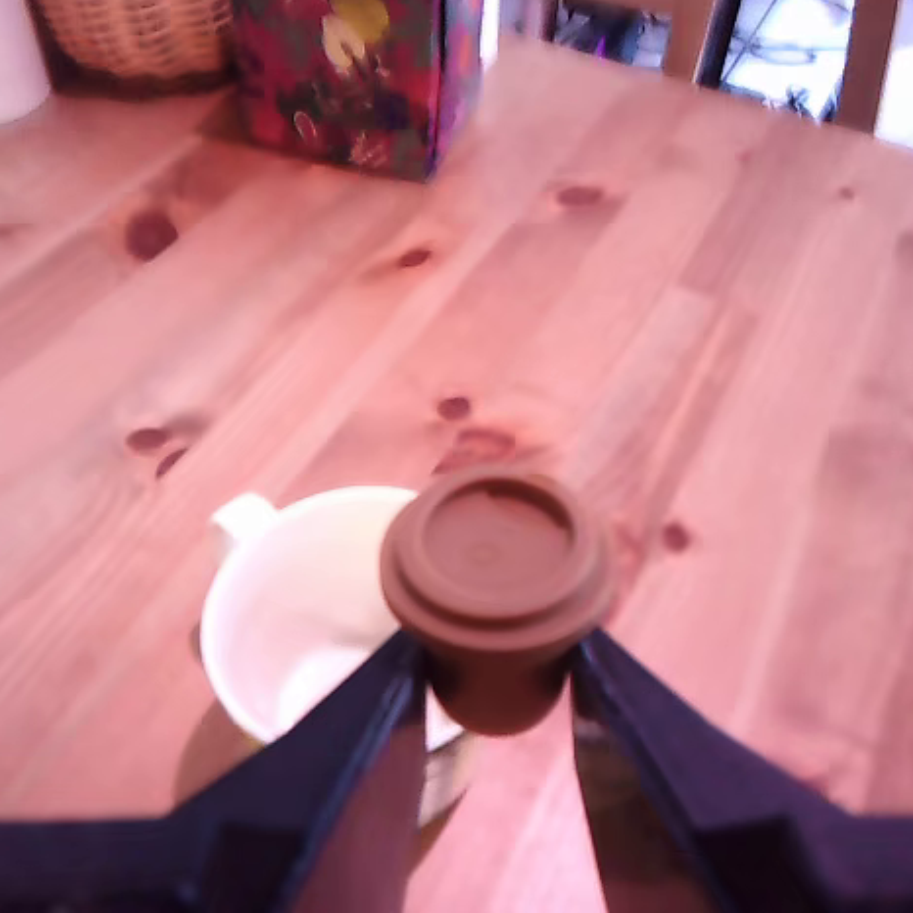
Prompt: Ignore everything else; how wide is the brown coffee capsule?
Response: 0.027m

